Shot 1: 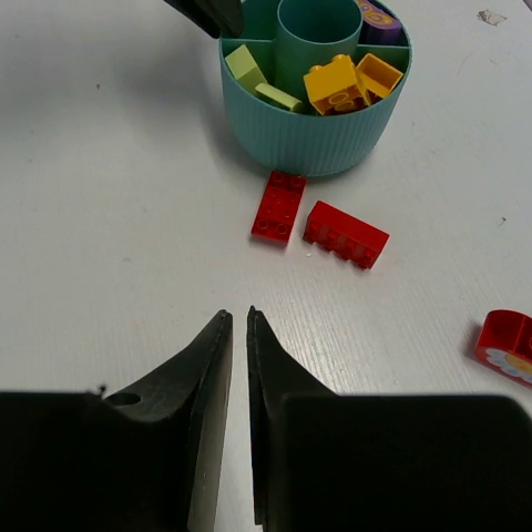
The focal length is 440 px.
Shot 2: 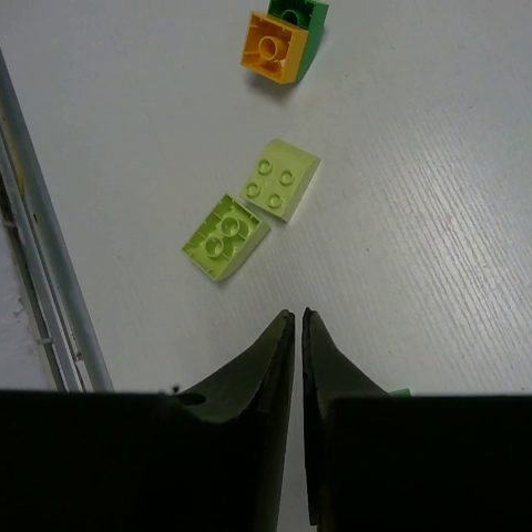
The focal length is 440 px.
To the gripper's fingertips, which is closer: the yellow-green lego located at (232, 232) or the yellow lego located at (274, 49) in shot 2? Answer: The yellow-green lego.
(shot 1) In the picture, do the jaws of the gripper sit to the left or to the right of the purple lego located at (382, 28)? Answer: Left.
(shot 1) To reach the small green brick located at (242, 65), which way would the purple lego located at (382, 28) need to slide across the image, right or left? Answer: Left.
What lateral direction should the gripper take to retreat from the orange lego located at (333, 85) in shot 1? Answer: Left.
